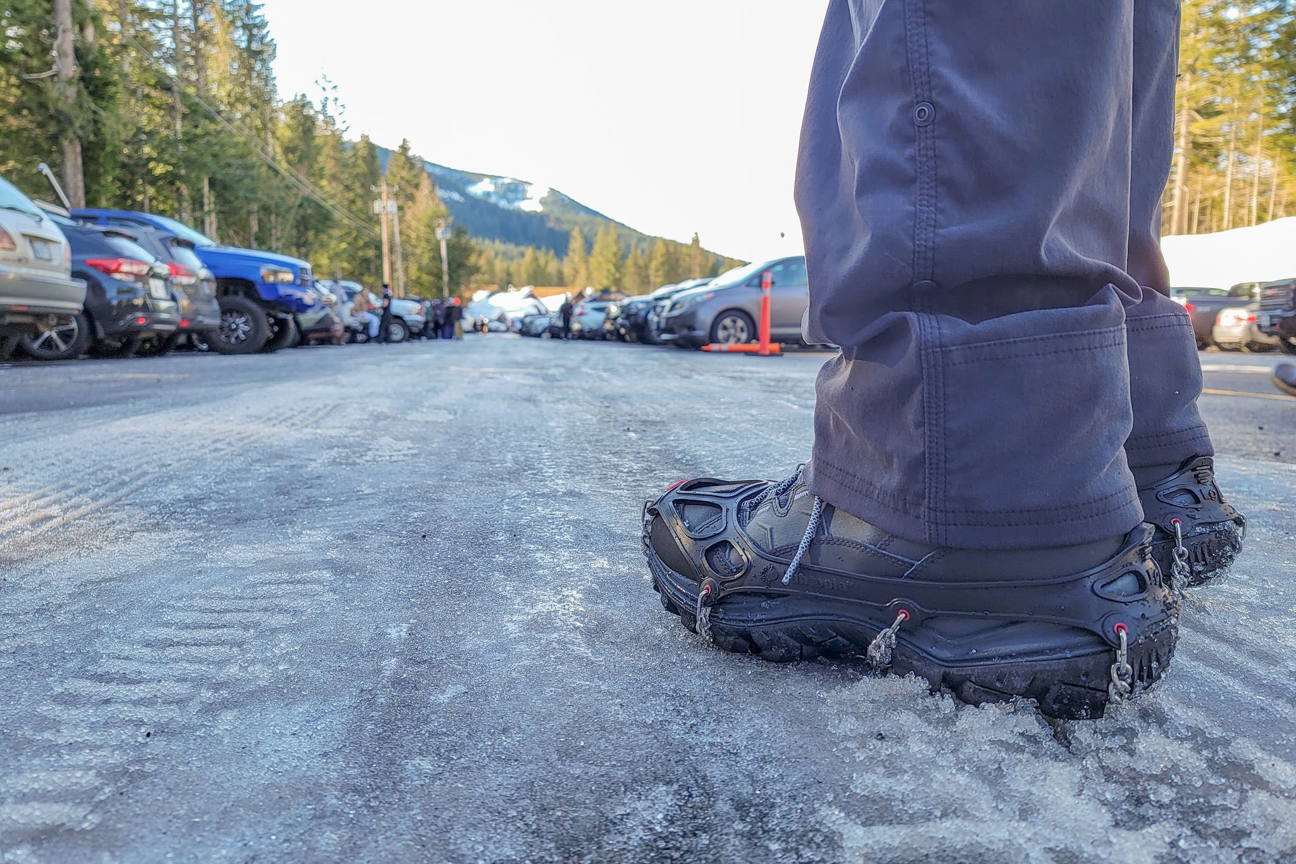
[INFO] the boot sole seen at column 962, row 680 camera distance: 55.5 cm
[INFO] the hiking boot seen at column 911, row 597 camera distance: 57.3 cm
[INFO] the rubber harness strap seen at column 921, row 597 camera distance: 57.0 cm
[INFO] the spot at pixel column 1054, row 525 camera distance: 54.6 cm
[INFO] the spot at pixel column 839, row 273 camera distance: 58.8 cm
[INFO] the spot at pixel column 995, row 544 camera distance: 54.9 cm
